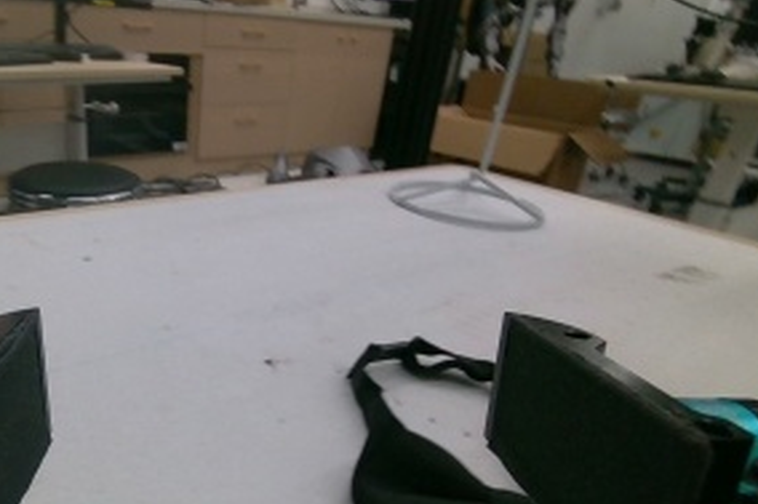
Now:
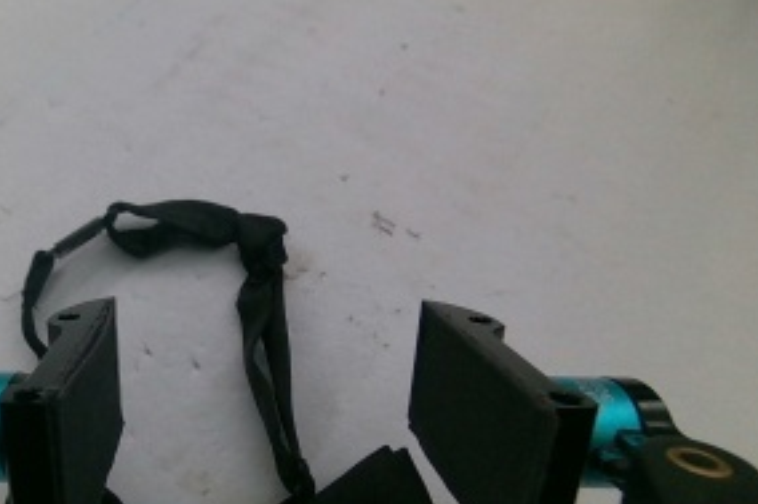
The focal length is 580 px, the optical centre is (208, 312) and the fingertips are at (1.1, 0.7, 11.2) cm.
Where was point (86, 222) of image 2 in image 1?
[391, 348]
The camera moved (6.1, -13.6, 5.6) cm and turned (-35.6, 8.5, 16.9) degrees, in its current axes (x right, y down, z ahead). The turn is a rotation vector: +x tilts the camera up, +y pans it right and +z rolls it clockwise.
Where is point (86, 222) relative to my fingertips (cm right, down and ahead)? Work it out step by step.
Match in image 1: (391, 348)
Lens distortion: small
Corrected for the turn = (391, 348) rotated by (35.6, -8.5, -16.9) degrees = (268, -96)
Shift in y = -96 - 222 = -318 px
Pixels from centre = -96 - 312 = -408 px
Depth = (focal length * move down - pixels from centre * move ahead) / shift = (580 * (-13.6) - (-408) * 5.6) / (-318) = (-7888 - (-2284.8)) / (-318) = -5603.2 / (-318) = 17.6 cm
Right of the camera = (x - centre x) * depth / focal length = (86 - 208) * 17.6 / 580 = -3.7 cm
Down from the camera = (y - centre y) * depth / focal length = (222 - 312) * 17.6 / 580 = -2.7 cm
From the fingertips = (right, down, depth) - fingertips = (-3.7, -2.7, 17.6) - (1.1, 0.7, 11.2) = (-4.8, -3.4, 6.4) cm
Between the fingers? no
